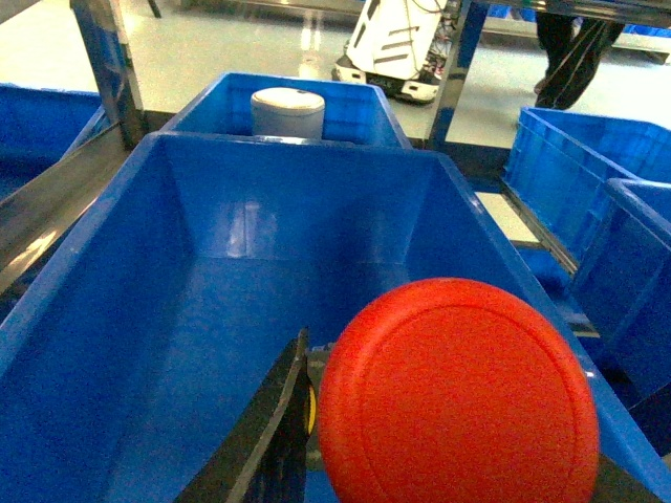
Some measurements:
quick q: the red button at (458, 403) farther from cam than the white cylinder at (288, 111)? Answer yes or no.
No
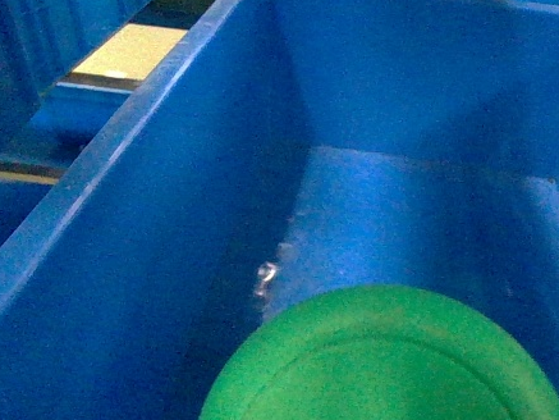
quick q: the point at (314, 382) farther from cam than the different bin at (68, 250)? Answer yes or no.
No
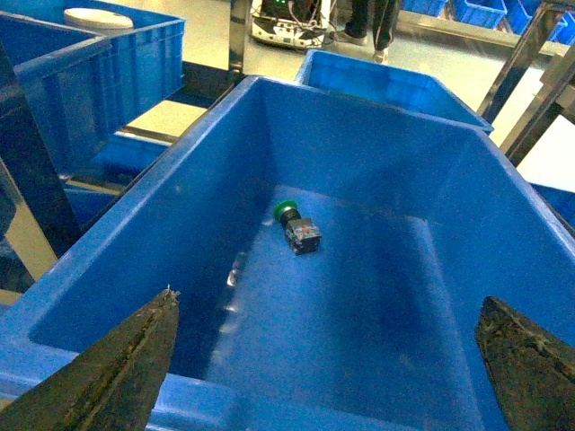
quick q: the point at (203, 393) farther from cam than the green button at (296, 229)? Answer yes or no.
No
